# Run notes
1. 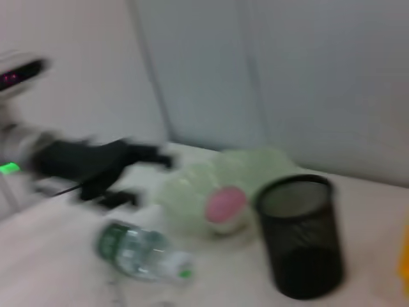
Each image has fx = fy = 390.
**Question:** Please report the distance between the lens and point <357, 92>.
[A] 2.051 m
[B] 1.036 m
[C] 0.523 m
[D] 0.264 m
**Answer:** C

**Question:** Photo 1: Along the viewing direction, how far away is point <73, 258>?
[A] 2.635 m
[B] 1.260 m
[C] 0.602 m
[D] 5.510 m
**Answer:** C

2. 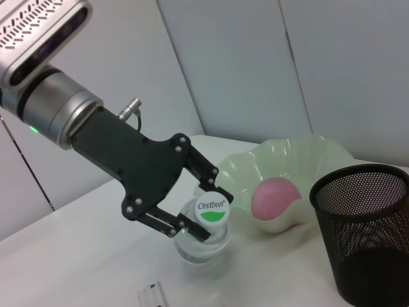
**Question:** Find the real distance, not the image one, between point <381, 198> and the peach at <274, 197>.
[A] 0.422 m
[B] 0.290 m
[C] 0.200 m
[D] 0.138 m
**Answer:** D

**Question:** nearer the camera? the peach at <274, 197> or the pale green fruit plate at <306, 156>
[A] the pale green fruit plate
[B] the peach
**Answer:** B

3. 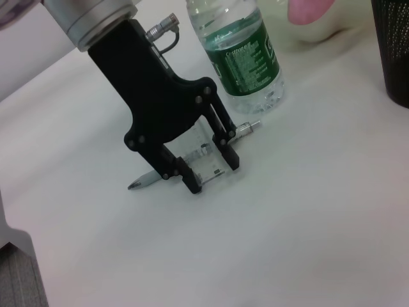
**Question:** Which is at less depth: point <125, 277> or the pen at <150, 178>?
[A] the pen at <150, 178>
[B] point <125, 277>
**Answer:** B

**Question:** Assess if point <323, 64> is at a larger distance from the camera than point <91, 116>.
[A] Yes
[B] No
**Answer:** B

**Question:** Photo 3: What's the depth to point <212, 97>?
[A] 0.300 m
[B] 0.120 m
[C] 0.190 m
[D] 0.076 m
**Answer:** A

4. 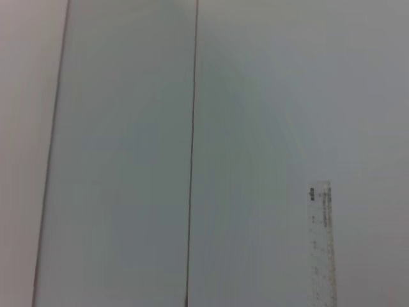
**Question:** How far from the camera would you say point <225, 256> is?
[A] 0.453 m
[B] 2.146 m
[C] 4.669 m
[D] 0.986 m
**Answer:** A

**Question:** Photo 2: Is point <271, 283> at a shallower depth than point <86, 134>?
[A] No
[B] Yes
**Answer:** A

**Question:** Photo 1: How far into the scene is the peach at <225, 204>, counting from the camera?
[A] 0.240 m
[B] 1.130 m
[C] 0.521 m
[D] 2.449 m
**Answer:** C

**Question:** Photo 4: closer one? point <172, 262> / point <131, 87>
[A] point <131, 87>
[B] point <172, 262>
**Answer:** B

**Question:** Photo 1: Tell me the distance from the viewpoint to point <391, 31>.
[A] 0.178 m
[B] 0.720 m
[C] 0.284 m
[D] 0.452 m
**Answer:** D

